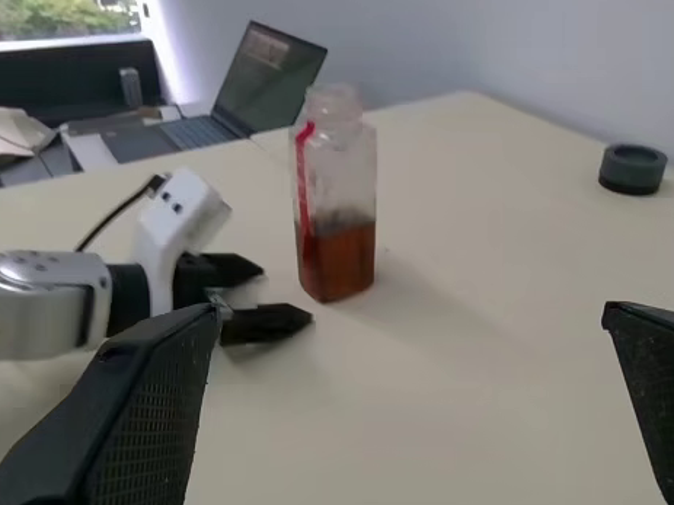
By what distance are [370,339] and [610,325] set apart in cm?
30.3

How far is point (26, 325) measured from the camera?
31.1 centimetres

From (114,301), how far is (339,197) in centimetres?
15.9

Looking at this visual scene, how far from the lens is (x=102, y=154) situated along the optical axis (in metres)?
0.909

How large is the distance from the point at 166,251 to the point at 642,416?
12.10 inches

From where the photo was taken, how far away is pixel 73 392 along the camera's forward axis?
6.9cm

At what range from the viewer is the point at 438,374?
36.9 centimetres

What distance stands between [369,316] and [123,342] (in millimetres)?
351

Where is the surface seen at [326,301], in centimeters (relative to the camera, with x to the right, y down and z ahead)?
(-0.8, 3.8, 43.7)

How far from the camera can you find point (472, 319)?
0.415 m

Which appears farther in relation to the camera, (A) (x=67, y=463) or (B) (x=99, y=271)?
(B) (x=99, y=271)

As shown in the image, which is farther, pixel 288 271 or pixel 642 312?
pixel 288 271

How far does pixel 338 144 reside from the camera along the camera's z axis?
0.377 metres

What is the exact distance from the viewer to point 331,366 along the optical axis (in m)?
0.379

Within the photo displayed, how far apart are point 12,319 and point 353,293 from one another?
0.750 feet

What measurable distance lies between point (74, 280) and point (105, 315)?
2.8cm

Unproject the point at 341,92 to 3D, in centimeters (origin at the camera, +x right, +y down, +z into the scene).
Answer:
(0.3, -10.6, 38.2)

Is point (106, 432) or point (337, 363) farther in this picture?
point (337, 363)

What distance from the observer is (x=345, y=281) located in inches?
17.06

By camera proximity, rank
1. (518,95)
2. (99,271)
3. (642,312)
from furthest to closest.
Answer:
(518,95), (99,271), (642,312)

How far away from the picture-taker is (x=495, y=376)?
36.4 cm

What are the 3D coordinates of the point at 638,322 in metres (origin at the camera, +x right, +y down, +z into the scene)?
(0.049, 0.011, 0.091)

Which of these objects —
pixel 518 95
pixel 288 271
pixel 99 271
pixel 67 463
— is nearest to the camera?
pixel 67 463
